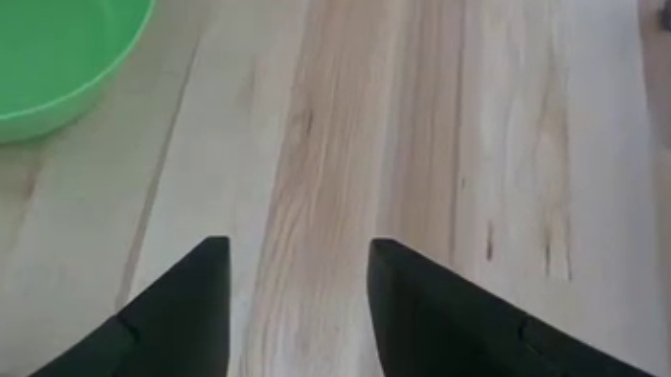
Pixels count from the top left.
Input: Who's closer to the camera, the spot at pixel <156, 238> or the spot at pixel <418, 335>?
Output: The spot at pixel <418, 335>.
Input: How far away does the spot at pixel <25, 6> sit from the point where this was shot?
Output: 23.2 centimetres.
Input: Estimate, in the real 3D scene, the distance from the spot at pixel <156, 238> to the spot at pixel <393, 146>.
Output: 10.8 centimetres.
